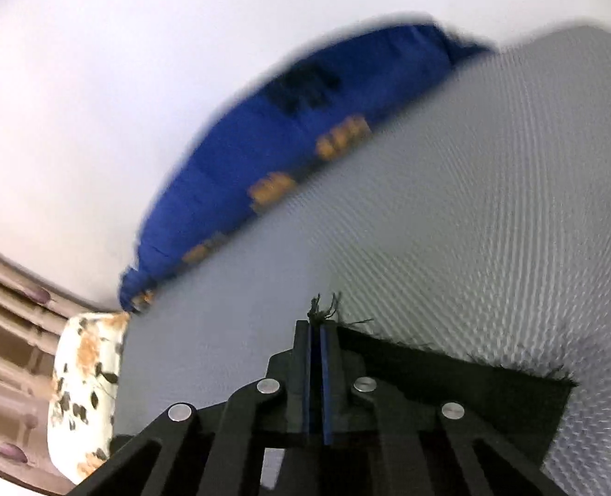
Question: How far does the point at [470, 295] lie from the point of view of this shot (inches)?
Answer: 6.0 in.

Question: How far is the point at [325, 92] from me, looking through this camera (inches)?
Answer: 9.8 in.

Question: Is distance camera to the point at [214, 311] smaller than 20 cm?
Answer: Nope.

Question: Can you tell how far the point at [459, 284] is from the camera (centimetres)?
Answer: 16.0 cm.

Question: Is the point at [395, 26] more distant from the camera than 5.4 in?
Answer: Yep.

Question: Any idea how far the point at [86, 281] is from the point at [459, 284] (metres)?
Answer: 1.114 m.

